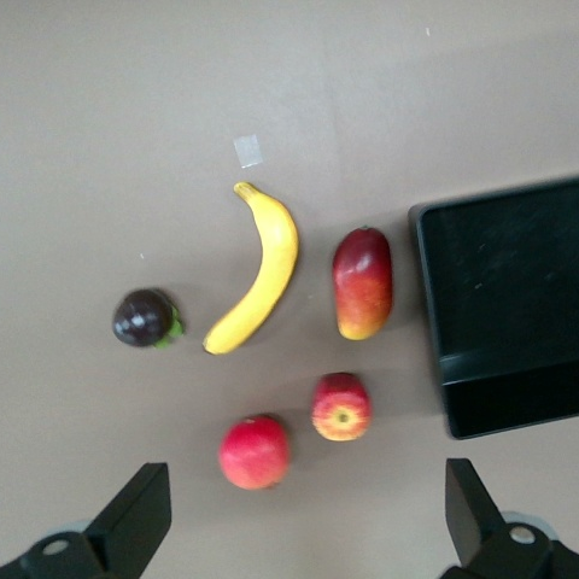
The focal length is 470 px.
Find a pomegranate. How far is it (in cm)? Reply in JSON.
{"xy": [255, 451], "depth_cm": 50.9}
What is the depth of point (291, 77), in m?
0.47
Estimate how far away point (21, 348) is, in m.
0.53
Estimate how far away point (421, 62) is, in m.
0.47
